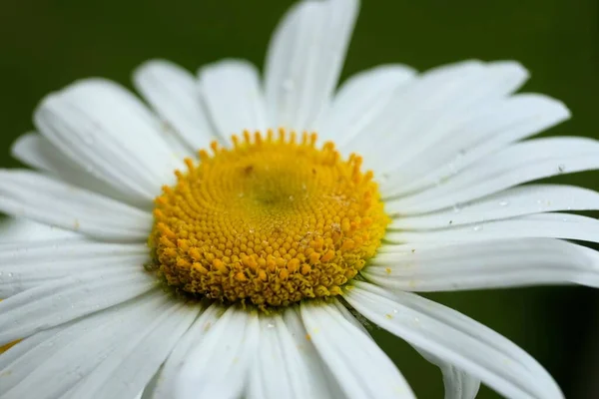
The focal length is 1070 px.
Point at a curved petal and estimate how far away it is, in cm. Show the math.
Location: (477, 141)
Edge pixels: (381, 189), (559, 101)
Size in pixels = √((559 − 381)² + (189 − 101)²) = 199 px
Physical size ≈ 1.4 cm
Depth = focal length × physical size ÷ size in pixels = 1070 × 1.4 ÷ 199 = 7.5 cm
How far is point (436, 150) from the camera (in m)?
0.07
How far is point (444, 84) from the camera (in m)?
0.08
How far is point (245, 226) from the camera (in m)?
0.07
